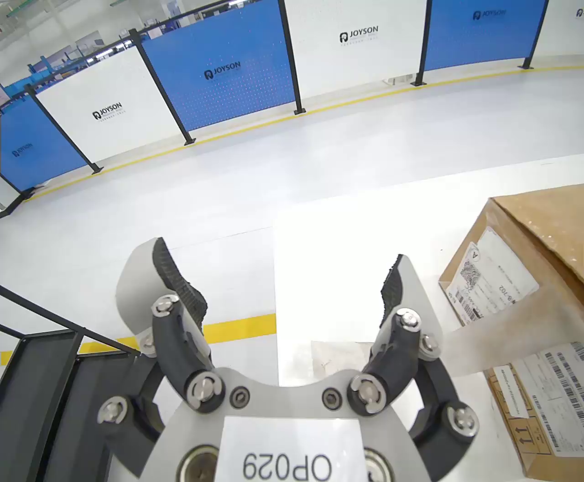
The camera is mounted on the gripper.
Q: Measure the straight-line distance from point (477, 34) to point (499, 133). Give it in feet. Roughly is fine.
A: In the real scene, point (477, 34) and point (499, 133) are separated by 5 feet, point to point.
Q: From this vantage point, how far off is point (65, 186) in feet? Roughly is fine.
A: Measured from the camera, point (65, 186) is 9 feet away.
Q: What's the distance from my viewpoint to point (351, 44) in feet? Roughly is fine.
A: Point (351, 44) sits 7 feet from the camera.
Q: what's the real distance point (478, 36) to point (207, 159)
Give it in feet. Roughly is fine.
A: The 3D distance between point (478, 36) and point (207, 159) comes to 11 feet.
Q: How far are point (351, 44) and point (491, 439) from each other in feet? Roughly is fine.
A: Measured point to point, point (351, 44) and point (491, 439) are 10 feet apart.
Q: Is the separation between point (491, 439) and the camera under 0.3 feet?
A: no
